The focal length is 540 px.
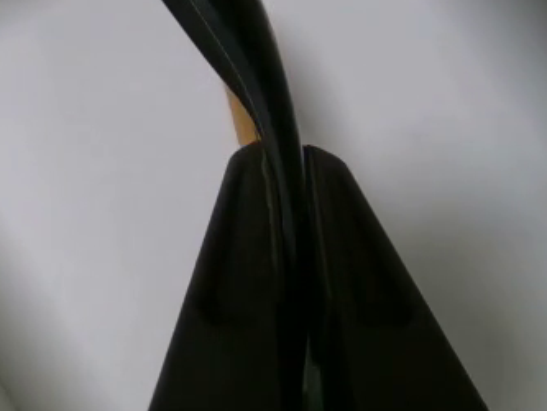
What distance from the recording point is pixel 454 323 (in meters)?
0.182

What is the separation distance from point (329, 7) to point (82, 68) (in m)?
0.092

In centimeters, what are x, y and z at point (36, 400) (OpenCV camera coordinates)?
(-8.6, 7.0, 19.4)

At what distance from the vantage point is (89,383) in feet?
0.632

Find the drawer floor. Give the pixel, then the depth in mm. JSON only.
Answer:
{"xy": [18, 211], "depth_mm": 196}

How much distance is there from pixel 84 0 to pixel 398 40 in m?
0.115

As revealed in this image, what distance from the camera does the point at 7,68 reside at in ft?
0.643

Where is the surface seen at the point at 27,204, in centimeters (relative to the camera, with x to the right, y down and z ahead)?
(-9.2, 0.0, 19.6)

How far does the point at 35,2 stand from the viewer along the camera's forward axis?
0.194 metres

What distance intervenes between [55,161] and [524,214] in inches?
6.44

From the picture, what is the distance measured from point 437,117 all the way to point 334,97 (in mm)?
35

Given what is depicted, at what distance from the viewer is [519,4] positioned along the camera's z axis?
0.592ft

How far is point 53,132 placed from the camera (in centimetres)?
19.4

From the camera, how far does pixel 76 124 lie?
0.631 feet

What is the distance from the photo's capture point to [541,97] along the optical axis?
178 millimetres
